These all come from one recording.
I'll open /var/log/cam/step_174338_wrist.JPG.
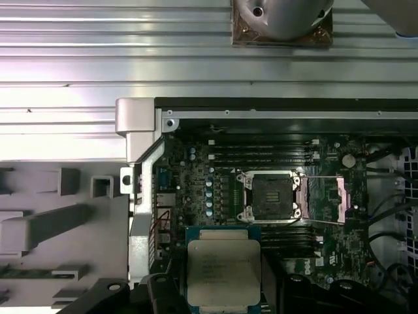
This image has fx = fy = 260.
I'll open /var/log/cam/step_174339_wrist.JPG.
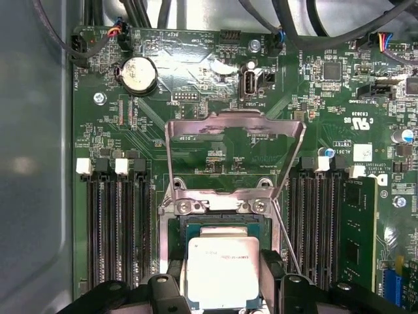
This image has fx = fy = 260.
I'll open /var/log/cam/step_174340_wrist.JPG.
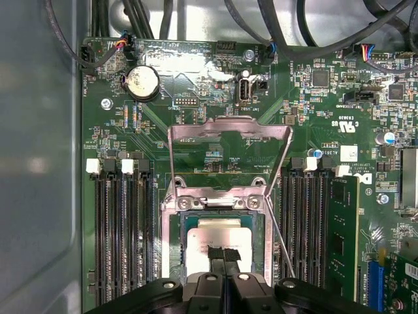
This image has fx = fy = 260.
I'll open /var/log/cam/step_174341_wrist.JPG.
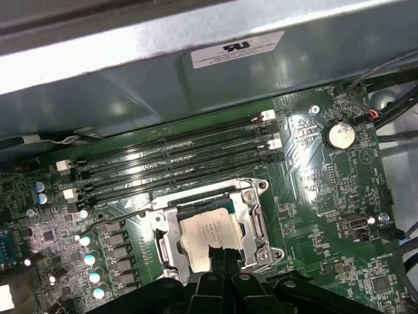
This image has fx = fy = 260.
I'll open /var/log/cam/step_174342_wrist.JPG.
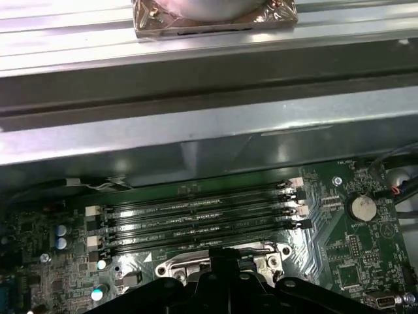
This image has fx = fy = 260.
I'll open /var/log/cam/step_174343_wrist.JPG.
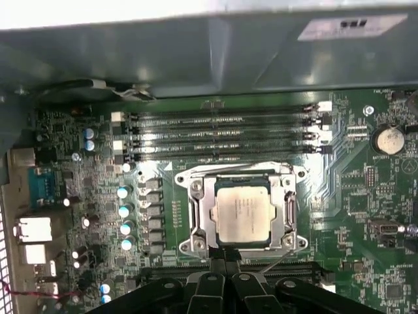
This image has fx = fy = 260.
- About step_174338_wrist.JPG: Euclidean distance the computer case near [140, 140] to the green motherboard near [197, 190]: 0.164 m
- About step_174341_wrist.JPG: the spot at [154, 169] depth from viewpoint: 0.196 m
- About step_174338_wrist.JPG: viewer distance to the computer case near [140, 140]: 0.226 m
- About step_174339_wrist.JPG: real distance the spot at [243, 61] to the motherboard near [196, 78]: 0.032 m
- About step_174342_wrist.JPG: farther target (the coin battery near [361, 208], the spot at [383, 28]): The spot at [383, 28]
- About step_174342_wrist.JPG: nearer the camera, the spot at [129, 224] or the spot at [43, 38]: The spot at [129, 224]
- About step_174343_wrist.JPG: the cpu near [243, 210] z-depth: 0.199 m
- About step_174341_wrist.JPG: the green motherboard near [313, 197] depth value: 0.201 m
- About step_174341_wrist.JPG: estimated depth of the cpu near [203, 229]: 0.192 m
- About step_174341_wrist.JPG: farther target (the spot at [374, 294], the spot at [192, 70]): The spot at [374, 294]
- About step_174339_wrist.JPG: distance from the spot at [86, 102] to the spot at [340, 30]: 0.179 m
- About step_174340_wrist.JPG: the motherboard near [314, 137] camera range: 0.183 m
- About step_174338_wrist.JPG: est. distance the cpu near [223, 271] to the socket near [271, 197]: 0.238 m
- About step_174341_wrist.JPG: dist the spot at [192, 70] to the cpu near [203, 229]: 0.128 m
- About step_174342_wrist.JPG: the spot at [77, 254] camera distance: 0.191 m
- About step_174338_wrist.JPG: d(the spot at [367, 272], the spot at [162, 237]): 0.303 m
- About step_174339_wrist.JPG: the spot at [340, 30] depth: 0.182 m
